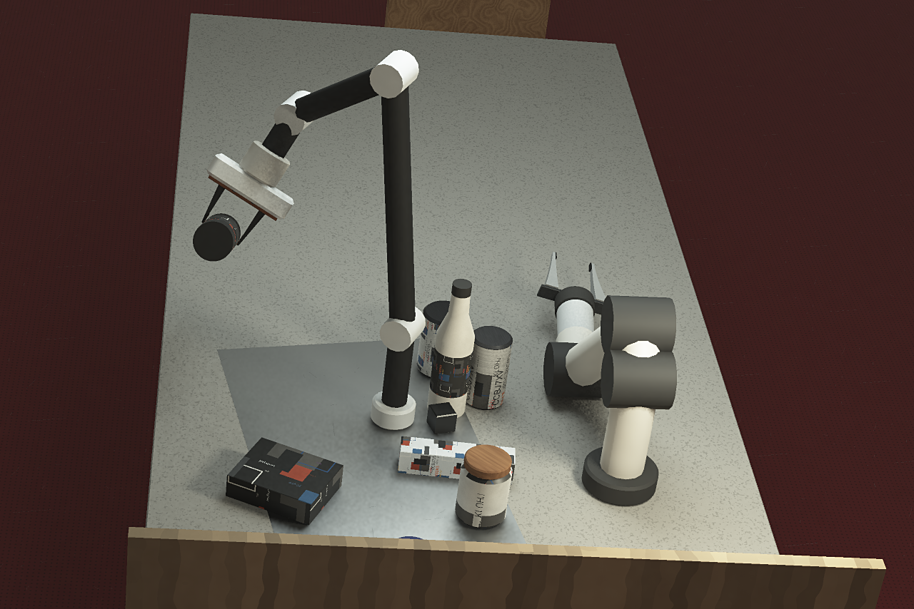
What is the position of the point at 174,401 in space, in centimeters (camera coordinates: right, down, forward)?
(-43.7, 15.0, 321.4)

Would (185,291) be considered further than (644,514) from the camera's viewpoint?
Yes

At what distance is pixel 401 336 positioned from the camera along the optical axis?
3123 millimetres

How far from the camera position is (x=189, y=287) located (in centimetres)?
349.9

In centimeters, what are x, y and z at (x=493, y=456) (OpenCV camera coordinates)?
(5.3, 22.0, 300.4)

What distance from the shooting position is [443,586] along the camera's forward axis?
2.578 m

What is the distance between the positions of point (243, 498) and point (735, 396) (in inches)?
82.49

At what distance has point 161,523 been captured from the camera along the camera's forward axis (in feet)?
9.695

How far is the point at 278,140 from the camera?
10.392ft

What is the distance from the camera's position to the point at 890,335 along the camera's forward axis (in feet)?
17.025

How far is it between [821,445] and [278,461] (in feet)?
6.626

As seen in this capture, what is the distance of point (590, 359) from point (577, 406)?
16.3 centimetres

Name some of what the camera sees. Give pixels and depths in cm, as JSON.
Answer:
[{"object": "box", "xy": [284, 480], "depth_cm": 300.7}]

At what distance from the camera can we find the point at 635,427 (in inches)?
120.55

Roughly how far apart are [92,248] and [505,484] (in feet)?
7.765

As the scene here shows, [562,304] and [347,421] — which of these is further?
[562,304]

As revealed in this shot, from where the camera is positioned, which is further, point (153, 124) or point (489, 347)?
point (153, 124)

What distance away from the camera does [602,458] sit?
3126 mm
